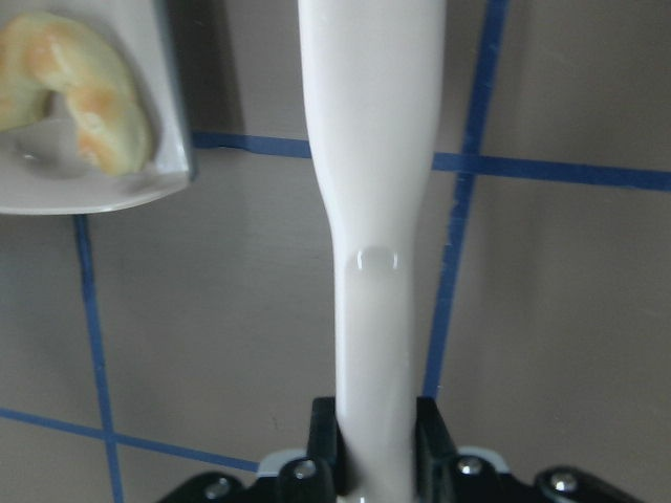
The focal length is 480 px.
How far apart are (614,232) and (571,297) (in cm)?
4.2

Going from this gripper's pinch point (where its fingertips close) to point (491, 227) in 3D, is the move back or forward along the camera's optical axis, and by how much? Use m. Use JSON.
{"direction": "forward", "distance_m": 0.106}

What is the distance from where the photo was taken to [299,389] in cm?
33.1

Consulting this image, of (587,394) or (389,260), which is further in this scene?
(587,394)

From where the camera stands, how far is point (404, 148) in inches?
5.45

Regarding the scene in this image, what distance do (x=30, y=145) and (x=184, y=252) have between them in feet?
0.36

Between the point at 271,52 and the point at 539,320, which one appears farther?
the point at 539,320

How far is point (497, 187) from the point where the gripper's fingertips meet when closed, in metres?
0.15

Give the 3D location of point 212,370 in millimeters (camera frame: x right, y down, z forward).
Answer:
(-91, 86, 340)

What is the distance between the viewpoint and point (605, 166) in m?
0.24

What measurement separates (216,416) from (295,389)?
69 mm

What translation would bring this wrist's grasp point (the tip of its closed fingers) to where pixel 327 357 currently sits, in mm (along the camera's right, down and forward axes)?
(-20, 12, 158)

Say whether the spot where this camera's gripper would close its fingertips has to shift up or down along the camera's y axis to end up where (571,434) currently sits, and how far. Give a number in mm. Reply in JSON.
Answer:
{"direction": "down", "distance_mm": 55}

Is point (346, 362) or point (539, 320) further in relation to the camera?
point (539, 320)

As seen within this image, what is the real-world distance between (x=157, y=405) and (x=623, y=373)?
315mm

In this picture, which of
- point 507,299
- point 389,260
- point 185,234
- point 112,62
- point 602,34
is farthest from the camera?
point 185,234

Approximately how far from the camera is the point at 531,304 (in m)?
0.28

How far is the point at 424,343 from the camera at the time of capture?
11.79 inches

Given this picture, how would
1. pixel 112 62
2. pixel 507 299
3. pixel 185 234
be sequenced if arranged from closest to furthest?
1. pixel 112 62
2. pixel 507 299
3. pixel 185 234

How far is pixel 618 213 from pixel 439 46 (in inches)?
6.39

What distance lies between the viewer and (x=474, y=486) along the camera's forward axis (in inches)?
4.13

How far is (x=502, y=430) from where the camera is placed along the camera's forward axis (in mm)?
309

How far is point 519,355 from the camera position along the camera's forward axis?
0.947 feet

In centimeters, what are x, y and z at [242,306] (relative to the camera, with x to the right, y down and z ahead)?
(-6.5, 3.8, 31.7)

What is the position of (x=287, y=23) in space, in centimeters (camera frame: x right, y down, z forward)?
(-2.7, -11.5, 24.7)

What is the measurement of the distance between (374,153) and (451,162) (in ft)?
0.43

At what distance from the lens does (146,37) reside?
249 millimetres
